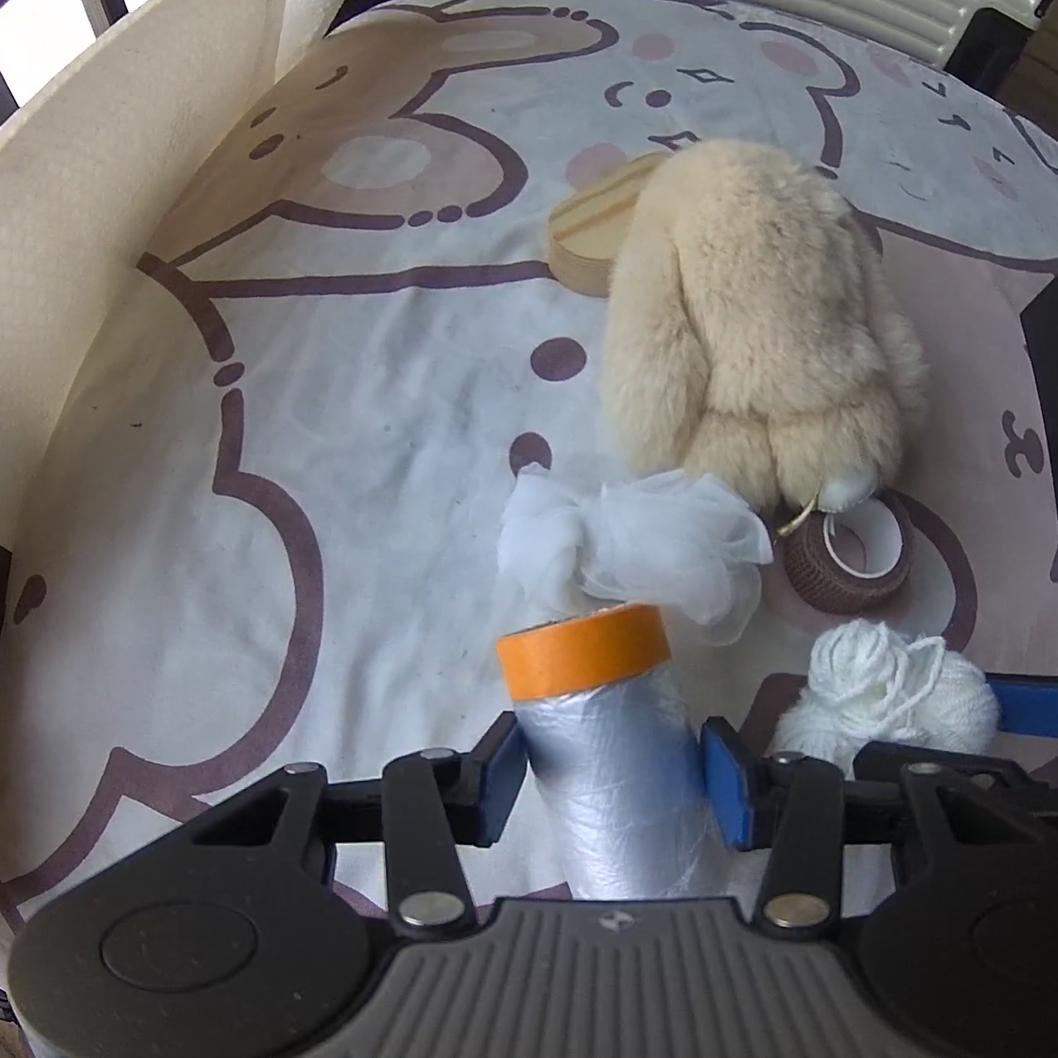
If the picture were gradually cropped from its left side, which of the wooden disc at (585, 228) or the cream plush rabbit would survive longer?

the cream plush rabbit

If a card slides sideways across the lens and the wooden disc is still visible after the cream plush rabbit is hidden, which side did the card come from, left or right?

right

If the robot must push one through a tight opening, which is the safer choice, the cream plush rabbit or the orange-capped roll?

the orange-capped roll

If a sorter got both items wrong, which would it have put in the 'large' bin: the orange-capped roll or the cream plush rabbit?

the orange-capped roll

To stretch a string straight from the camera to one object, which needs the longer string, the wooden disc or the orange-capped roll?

the wooden disc

